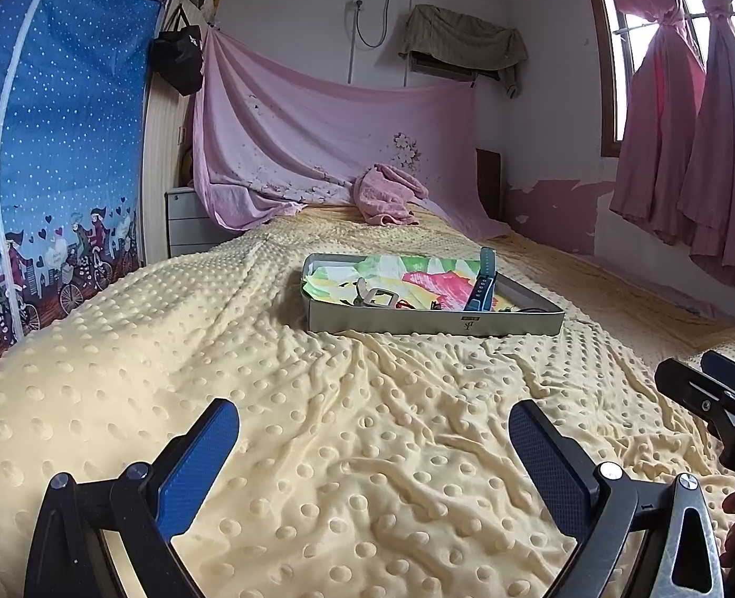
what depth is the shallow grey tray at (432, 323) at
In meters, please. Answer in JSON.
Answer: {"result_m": 0.356}
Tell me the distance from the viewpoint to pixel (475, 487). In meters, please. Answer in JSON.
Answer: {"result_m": 0.166}
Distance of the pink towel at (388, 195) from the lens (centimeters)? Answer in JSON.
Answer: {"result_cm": 138.9}
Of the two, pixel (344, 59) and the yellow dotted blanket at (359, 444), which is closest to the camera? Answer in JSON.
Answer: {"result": "yellow dotted blanket at (359, 444)"}
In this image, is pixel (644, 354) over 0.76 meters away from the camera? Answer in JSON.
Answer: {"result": false}
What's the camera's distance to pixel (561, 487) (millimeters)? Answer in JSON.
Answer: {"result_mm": 64}
